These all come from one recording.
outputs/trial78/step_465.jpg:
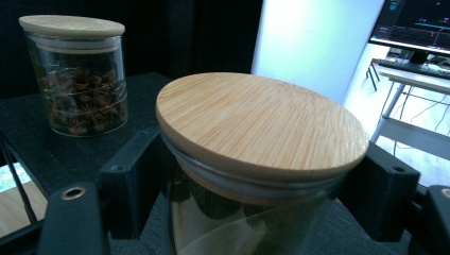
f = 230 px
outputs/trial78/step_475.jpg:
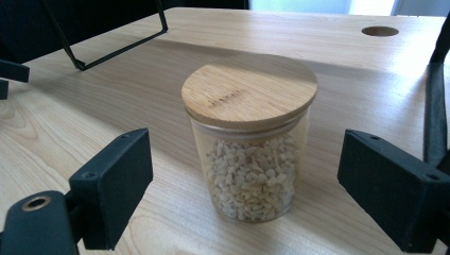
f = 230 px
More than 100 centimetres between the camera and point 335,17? No.
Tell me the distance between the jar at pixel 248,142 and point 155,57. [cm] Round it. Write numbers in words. Thirty-four centimetres.
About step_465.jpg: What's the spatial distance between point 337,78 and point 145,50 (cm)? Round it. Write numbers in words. One hundred twenty-three centimetres.
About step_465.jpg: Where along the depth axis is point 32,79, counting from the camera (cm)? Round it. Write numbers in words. Ninety-six centimetres.
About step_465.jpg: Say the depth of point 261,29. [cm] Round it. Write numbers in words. One hundred sixty-one centimetres.
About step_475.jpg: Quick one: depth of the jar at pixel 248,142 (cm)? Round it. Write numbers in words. Ten centimetres.
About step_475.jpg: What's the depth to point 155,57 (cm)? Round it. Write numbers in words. Thirty-nine centimetres.
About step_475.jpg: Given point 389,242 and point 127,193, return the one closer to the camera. Point 127,193.
